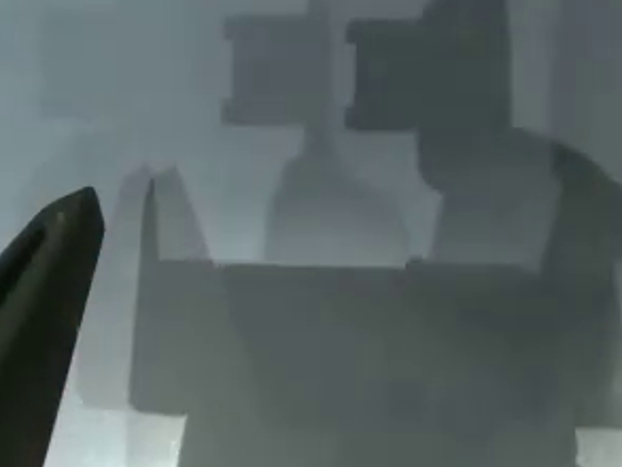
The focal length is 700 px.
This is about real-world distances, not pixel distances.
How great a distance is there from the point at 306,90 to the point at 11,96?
0.072 meters

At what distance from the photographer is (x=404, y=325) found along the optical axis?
0.153 m

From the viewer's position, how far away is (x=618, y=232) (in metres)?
0.150

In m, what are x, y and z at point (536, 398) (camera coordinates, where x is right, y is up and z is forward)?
(0.048, -0.035, 0.146)

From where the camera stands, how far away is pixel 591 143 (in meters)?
0.154

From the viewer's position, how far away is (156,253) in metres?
0.161

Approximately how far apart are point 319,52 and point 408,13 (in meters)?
0.023

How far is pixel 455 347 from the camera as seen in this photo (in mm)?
150

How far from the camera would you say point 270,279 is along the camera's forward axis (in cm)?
15.8

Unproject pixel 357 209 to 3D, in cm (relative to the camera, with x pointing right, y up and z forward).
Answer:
(1.1, 0.5, 15.8)

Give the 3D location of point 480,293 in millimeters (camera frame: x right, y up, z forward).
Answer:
(37, -14, 151)

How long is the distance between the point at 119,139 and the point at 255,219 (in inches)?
1.52

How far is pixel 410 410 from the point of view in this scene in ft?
0.491

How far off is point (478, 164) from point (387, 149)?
0.021m

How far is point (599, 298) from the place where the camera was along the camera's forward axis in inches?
5.83

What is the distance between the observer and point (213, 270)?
6.28 inches

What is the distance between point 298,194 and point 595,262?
0.067 meters

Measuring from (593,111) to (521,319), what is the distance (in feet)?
0.162
